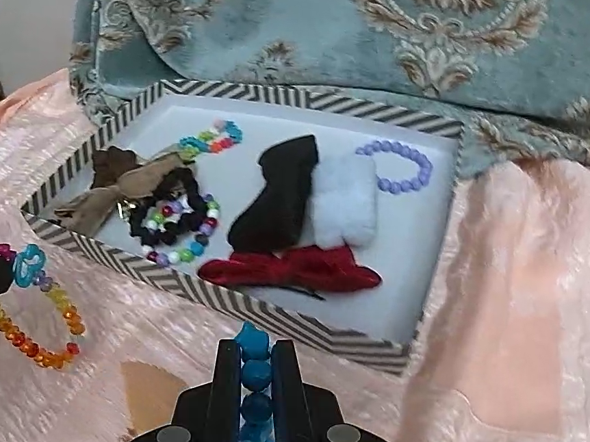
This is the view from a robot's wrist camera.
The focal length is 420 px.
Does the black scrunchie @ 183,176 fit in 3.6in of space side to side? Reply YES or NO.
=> YES
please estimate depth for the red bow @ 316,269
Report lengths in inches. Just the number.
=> 10.2
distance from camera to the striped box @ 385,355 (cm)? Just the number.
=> 21.3
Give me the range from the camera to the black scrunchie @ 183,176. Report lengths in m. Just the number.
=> 0.340
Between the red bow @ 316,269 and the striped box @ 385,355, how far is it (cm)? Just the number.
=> 7.1
